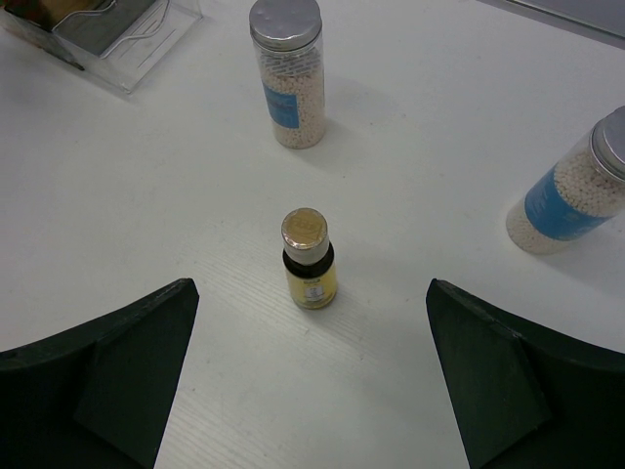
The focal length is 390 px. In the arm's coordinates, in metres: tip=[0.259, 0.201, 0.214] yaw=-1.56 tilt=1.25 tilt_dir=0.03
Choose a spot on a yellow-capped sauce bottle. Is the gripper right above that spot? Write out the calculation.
Yellow-capped sauce bottle: at (309, 251)
Going straight down, the gripper lands at: (323, 347)
Gap right in the picture: about -0.005 m
Gap up in the picture: about 0.040 m
Picture right, in the arm's axes = (cos(yaw), sin(yaw)) = (cos(-1.56), sin(-1.56)) = (0.011, -1.000)
Picture up, in the arm's axes = (-sin(yaw), cos(yaw)) = (1.000, 0.011)
Move = gap right * picture right + gap up * picture up = -0.005 * (0.011, -1.000) + 0.040 * (1.000, 0.011) = (0.040, 0.005) m
Goal = tip + move = (0.259, 0.201) + (0.040, 0.005) = (0.299, 0.206) m
Distance to move = sqrt(0.040^2 + 0.005^2) = 0.040 m
Lined up (within 0.02 m)? 0.040 >= 0.02, so no
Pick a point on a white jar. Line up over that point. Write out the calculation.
White jar: at (578, 195)
Going straight down, the gripper lands at: (323, 347)
Gap right in the picture: about 0.191 m
Gap up in the picture: about 0.096 m
Picture right, in the arm's axes = (cos(yaw), sin(yaw)) = (cos(-1.56), sin(-1.56)) = (0.011, -1.000)
Picture up, in the arm's axes = (-sin(yaw), cos(yaw)) = (1.000, 0.011)
Move = gap right * picture right + gap up * picture up = 0.191 * (0.011, -1.000) + 0.096 * (1.000, 0.011) = (0.098, -0.190) m
Goal = tip + move = (0.259, 0.201) + (0.098, -0.190) = (0.357, 0.011) m
Distance to move = sqrt(0.098^2 + (-0.190)^2) = 0.214 m
Already lined up (within 0.02 m)? 0.214 >= 0.02, so no
